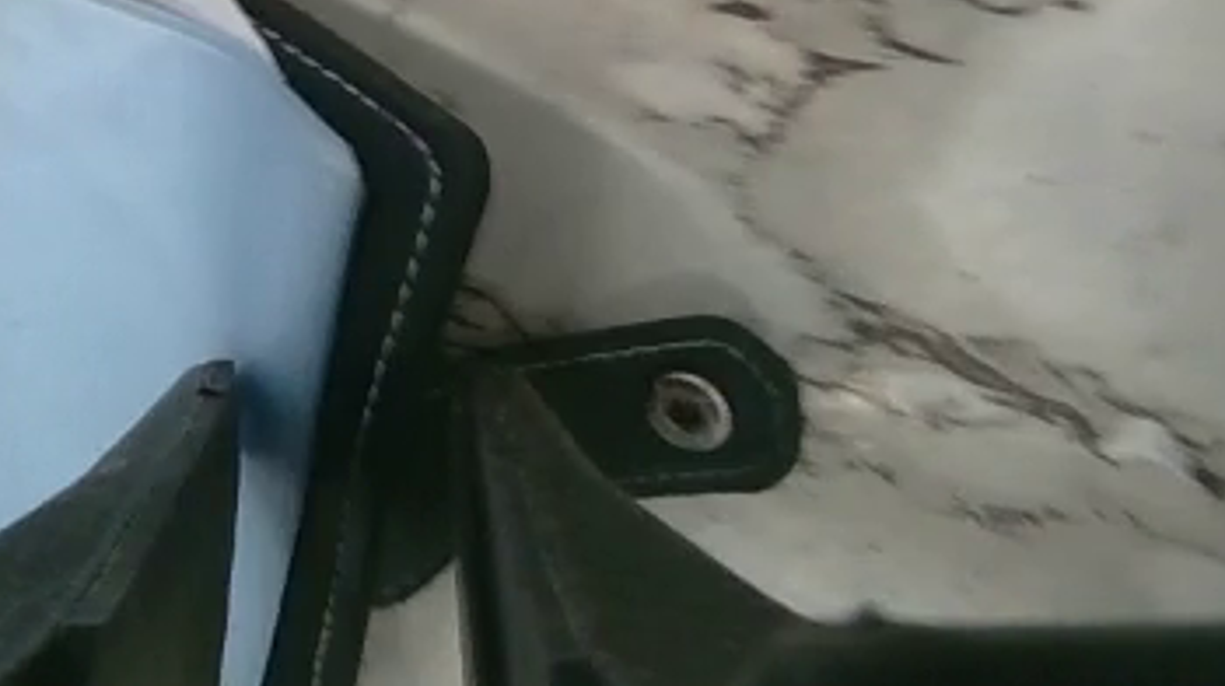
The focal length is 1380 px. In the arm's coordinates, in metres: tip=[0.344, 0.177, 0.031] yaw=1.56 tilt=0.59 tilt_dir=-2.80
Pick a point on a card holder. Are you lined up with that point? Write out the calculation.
Card holder: at (302, 222)
Spot straight below the gripper: (363, 396)
Gap right in the image: about -0.003 m
Gap up in the image: about 0.022 m
Image right, in the arm's axes = (cos(yaw), sin(yaw)) = (cos(1.56), sin(1.56)) = (0.011, 1.000)
Image up, in the arm's axes = (-sin(yaw), cos(yaw)) = (-1.000, 0.011)
Move = gap right * image right + gap up * image up = -0.003 * (0.011, 1.000) + 0.022 * (-1.000, 0.011) = (-0.022, -0.003) m
New position = tip + move = (0.344, 0.177) + (-0.022, -0.003) = (0.322, 0.174) m
Distance to move = sqrt((-0.022)^2 + (-0.003)^2) = 0.022 m
Lined up (within 0.02 m)? 0.022 >= 0.02, so no
